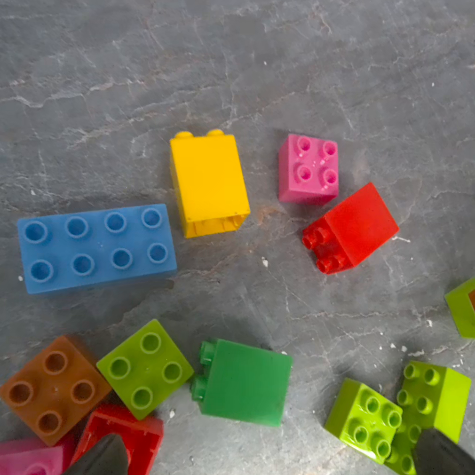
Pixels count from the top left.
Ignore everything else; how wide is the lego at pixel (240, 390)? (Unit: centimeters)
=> around 4 cm
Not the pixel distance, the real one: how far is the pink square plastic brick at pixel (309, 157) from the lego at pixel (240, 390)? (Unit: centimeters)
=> around 13 cm
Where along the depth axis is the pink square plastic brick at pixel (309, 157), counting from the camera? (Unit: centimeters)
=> around 19 cm
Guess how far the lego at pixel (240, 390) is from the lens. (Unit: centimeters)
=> around 15 cm
